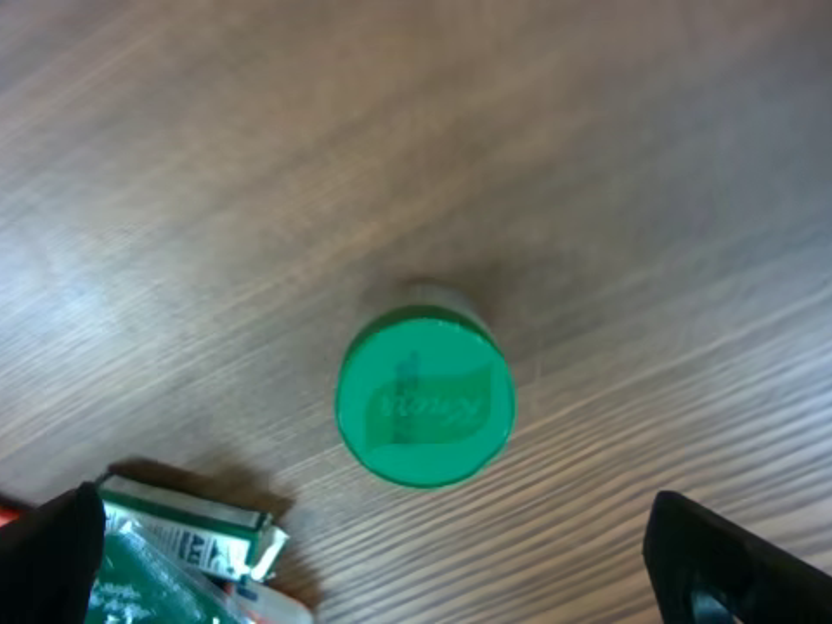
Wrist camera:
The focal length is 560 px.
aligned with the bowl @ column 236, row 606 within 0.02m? Not in frame
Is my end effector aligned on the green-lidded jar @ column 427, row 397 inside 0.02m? No
